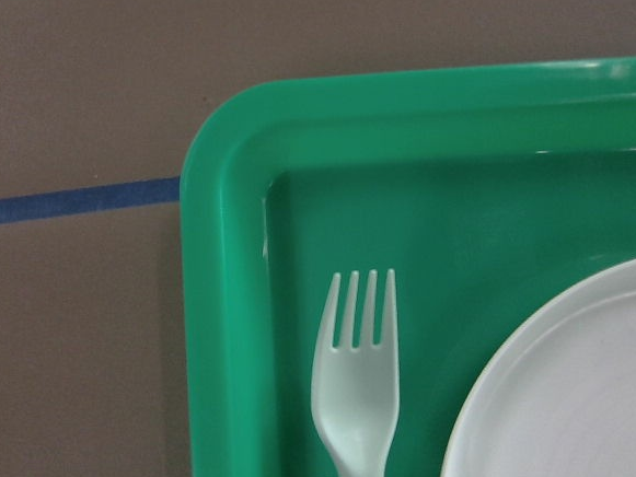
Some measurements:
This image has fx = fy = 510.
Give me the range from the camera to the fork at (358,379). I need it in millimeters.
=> Approximately 163 mm.
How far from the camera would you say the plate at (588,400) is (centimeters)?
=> Approximately 18.0 cm.
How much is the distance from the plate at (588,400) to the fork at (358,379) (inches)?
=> Approximately 3.4 in.
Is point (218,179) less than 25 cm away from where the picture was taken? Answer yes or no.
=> Yes.
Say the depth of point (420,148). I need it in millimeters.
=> Approximately 186 mm.
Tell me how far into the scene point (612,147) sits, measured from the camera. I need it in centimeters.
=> Approximately 19.0 cm.
